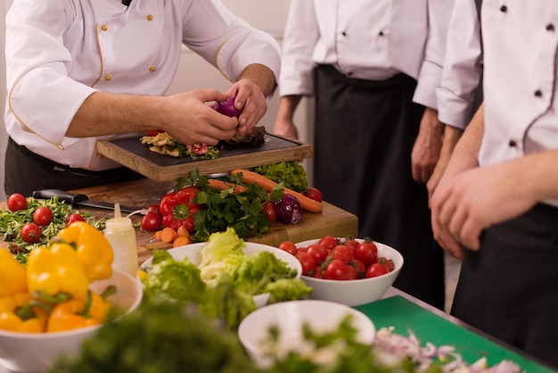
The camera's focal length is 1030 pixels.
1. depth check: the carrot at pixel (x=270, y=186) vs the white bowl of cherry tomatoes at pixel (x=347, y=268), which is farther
carrot
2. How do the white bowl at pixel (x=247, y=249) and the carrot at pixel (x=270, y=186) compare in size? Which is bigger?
white bowl
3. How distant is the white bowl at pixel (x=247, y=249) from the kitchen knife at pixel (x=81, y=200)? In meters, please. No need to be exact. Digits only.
0.5
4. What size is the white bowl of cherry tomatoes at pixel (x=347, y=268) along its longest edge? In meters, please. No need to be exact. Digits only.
0.2
